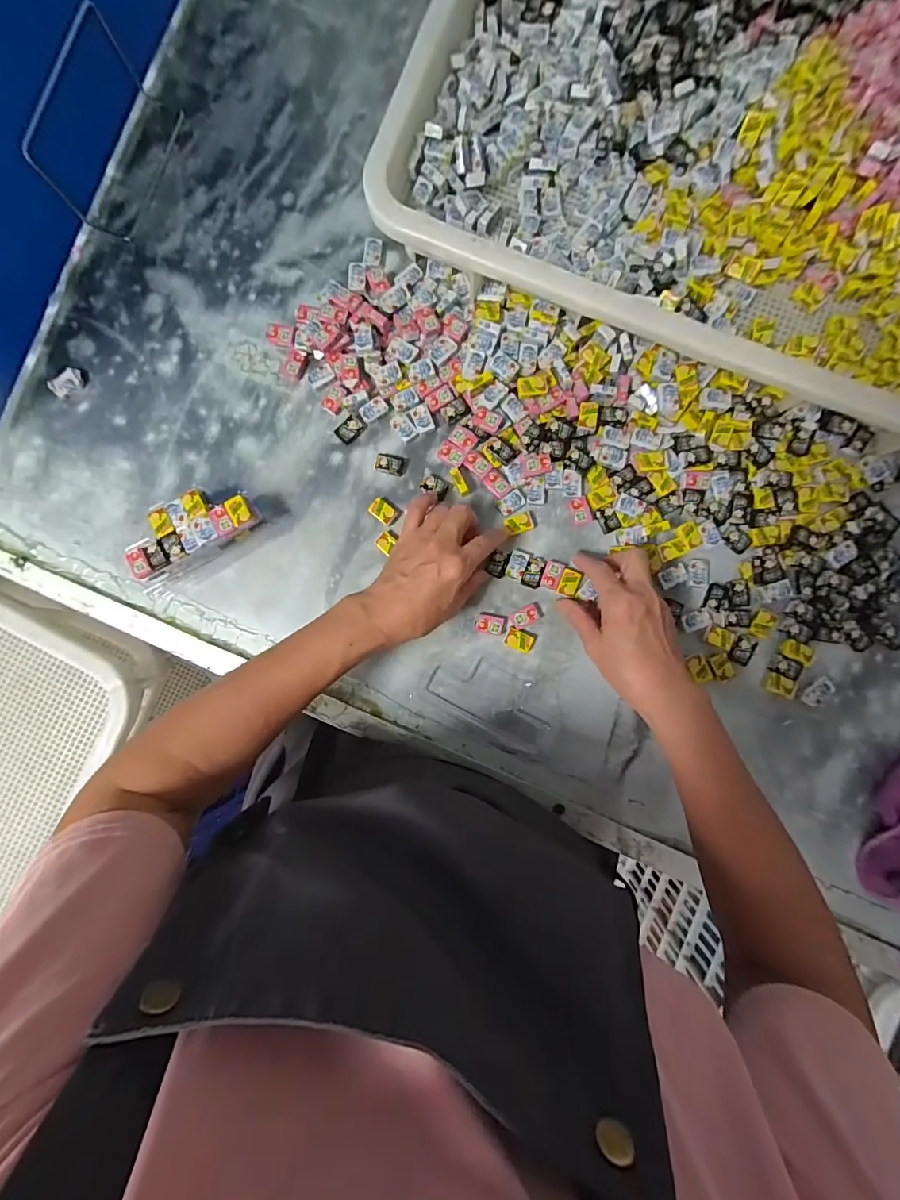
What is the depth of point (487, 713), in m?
0.417
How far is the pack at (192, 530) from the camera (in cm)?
41.6
